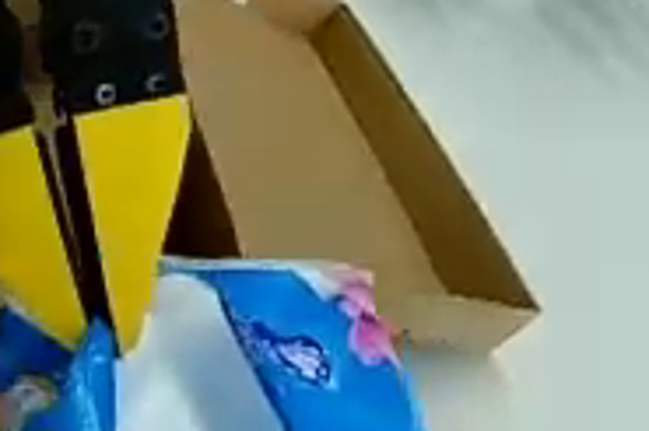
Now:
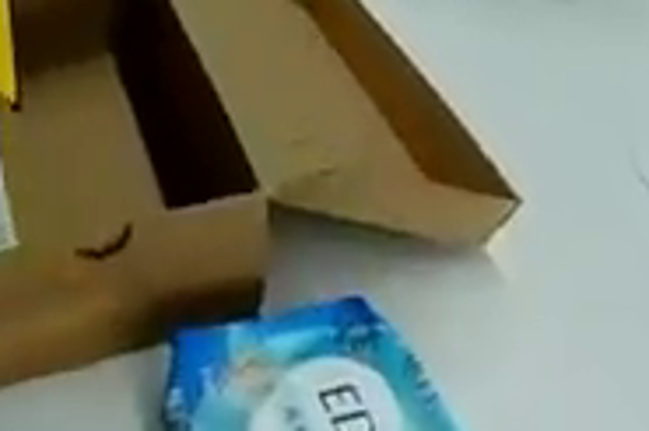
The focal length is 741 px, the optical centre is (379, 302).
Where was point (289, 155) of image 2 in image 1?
[291, 239]
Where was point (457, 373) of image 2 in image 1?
out of view
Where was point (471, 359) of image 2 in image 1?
out of view
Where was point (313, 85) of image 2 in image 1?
[322, 149]
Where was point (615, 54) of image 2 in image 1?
[642, 132]
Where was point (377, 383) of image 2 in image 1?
out of view
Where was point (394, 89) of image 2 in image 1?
[409, 159]
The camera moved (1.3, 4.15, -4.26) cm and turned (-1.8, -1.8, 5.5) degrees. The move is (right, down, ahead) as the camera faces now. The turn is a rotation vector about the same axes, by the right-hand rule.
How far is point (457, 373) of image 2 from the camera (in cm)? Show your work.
Same point in image 1: out of view, so can't triangulate
Depth by eye ≈ 39.0 cm
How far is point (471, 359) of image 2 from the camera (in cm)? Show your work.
Same point in image 1: out of view, so can't triangulate
Depth by eye ≈ 39.6 cm
